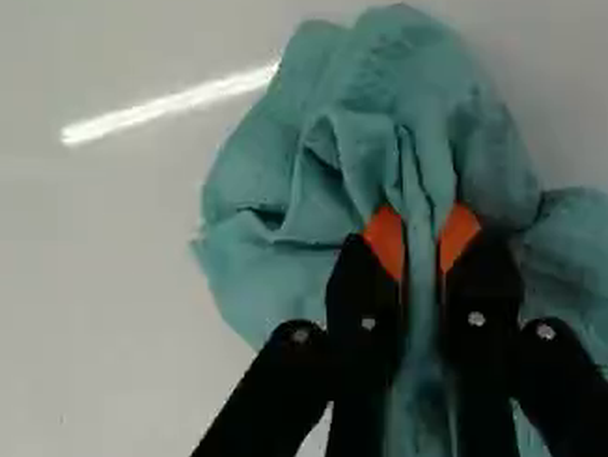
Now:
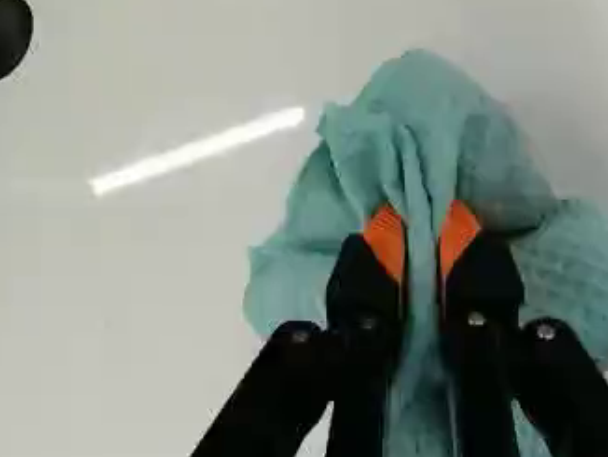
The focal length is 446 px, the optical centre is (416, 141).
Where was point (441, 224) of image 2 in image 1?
moved
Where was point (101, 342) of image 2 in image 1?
[57, 439]
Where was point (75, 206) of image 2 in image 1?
[15, 254]
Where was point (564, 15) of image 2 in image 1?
out of view
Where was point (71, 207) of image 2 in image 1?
[10, 256]
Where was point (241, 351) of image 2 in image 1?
out of view
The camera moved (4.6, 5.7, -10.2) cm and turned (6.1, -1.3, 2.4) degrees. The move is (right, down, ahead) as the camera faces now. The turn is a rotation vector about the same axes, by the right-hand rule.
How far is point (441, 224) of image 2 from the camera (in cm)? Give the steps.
In image 1: it moved, so can't triangulate
Estimated depth ≈ 13.9 cm
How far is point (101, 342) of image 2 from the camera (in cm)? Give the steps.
In image 1: (57, 439)
Lens distortion: too large to triangulate
Estimated depth ≈ 34.6 cm
